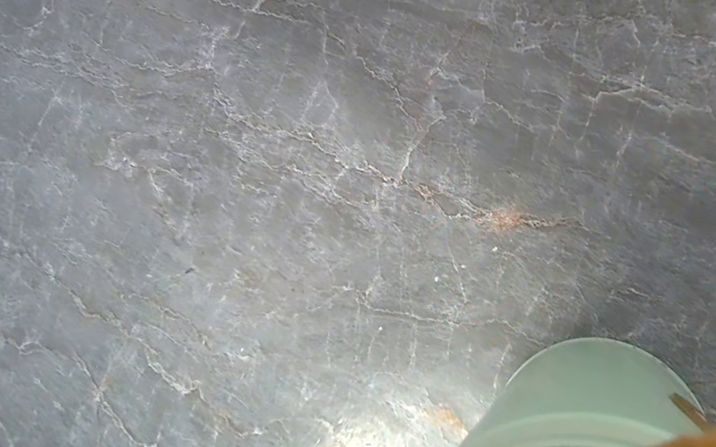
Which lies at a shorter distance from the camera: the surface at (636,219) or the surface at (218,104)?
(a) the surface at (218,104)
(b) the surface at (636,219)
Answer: (b) the surface at (636,219)
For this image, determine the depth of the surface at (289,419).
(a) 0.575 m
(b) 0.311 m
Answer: (b) 0.311 m
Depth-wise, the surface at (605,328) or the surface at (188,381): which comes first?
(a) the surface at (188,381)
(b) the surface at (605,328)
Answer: (b) the surface at (605,328)
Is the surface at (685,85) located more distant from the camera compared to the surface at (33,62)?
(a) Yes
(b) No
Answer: (b) No
